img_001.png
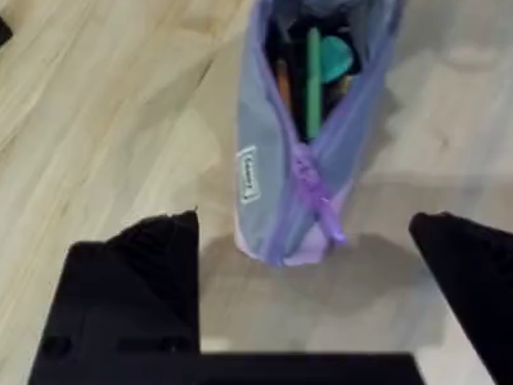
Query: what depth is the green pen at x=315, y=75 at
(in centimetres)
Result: 37.3 centimetres
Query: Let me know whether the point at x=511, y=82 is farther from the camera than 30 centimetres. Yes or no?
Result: Yes
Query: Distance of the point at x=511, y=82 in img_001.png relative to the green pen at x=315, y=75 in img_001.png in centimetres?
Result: 16.1 centimetres
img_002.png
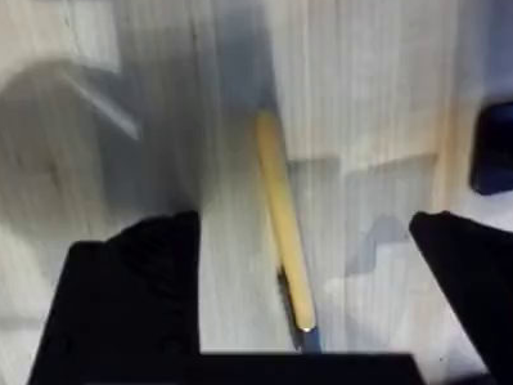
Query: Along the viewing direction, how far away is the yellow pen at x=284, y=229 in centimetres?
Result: 21.7 centimetres
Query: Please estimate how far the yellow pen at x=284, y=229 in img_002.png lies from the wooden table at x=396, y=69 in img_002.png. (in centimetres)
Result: 8.6 centimetres
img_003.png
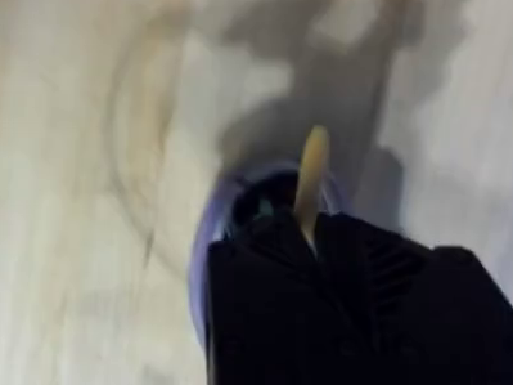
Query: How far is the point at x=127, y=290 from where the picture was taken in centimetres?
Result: 35.4 centimetres
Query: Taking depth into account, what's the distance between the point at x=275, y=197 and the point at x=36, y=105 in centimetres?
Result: 19.3 centimetres
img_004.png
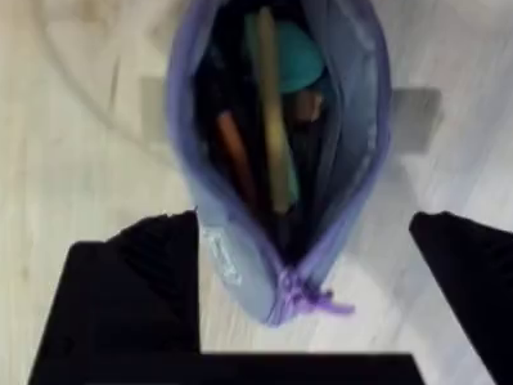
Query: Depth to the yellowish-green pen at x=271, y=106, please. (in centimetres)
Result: 26.8 centimetres
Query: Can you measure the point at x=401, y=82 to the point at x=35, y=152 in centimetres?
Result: 24.9 centimetres
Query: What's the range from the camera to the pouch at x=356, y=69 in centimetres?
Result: 22.7 centimetres
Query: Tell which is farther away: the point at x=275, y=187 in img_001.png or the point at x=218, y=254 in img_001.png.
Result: The point at x=218, y=254 in img_001.png
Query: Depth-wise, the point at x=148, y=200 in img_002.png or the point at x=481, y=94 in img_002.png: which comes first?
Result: The point at x=148, y=200 in img_002.png
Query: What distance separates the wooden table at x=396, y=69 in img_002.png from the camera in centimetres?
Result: 21.5 centimetres
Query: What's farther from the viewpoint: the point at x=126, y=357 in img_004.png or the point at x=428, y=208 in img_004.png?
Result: The point at x=428, y=208 in img_004.png
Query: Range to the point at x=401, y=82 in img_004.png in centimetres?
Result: 30.5 centimetres
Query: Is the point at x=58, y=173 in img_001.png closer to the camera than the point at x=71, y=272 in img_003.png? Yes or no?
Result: No
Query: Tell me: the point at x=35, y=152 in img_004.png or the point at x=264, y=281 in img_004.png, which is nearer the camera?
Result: The point at x=264, y=281 in img_004.png
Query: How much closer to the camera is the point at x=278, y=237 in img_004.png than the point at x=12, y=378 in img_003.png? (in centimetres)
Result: 9.8 centimetres
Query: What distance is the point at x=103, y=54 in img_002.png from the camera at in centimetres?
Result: 16.8 centimetres
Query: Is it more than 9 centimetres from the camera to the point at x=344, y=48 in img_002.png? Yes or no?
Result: Yes
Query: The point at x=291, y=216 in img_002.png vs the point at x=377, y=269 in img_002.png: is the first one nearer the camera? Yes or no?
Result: Yes
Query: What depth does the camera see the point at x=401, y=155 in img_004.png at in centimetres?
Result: 32.6 centimetres
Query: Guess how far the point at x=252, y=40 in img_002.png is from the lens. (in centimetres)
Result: 18.7 centimetres
